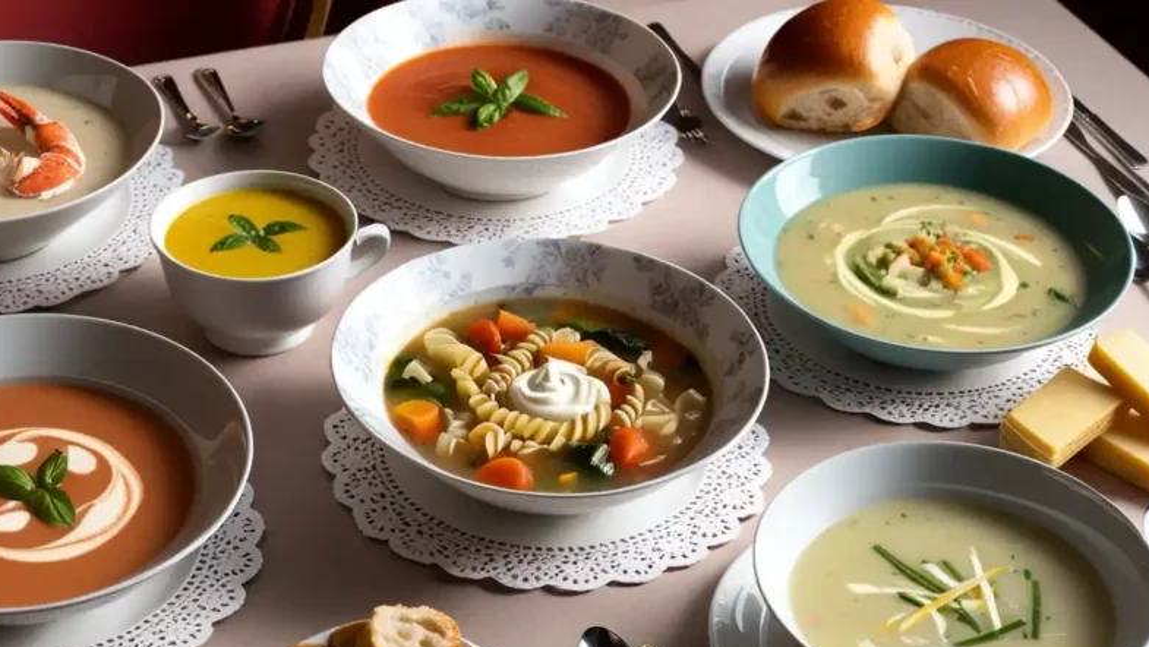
<question>I want the one farther from the camera, the teal soup bowl at (941, 171) or the white porcelain cup at (275, 294).</question>
<answer>The teal soup bowl.</answer>
<question>From the camera, how far is the surface at (1000, 290)?</question>
<answer>1.26 m.</answer>
<question>Estimate depth: the surface at (284, 13).</question>
<answer>1.72 m.</answer>
<question>how far the white porcelain cup at (275, 294) from the surface at (624, 542)</question>
<answer>0.23 m.</answer>
<question>the camera and the surface at (837, 527) more than 2 m apart?</question>
<answer>No.</answer>
